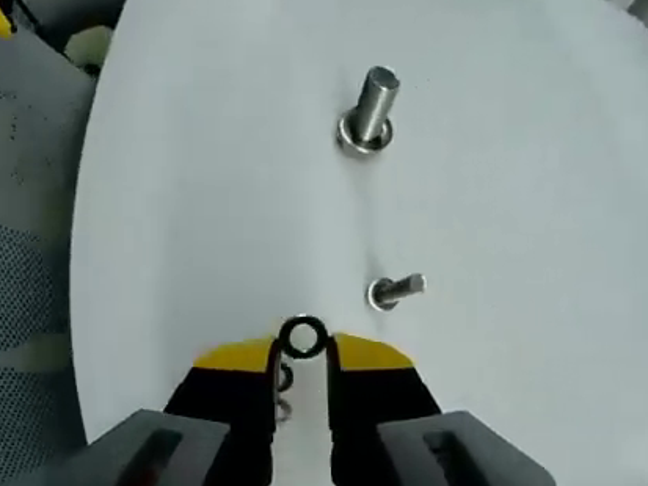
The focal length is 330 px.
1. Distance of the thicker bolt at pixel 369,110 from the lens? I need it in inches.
Approximately 6.9in.
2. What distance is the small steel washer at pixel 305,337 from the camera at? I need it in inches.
Approximately 7.3in.
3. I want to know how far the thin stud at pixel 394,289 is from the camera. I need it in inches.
Approximately 6.5in.
